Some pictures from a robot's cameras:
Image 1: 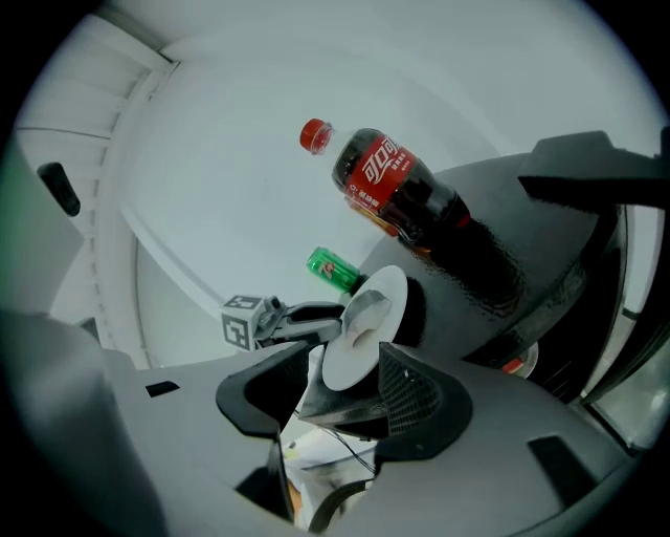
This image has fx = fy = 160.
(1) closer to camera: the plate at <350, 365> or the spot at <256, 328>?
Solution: The plate at <350, 365>.
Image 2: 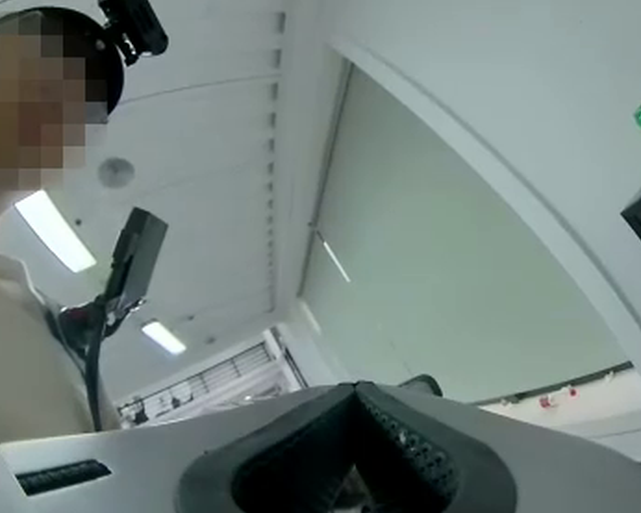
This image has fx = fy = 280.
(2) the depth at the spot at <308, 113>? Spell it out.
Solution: One hundred eighty centimetres.
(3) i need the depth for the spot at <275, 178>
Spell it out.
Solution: Two hundred forty-seven centimetres.
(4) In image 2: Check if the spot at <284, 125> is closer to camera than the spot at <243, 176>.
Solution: Yes.
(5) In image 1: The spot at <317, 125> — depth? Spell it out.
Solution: Ten centimetres.
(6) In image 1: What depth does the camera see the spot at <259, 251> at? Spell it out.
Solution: Forty-nine centimetres.
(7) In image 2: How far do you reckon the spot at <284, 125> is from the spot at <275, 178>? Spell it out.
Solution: Sixty centimetres.
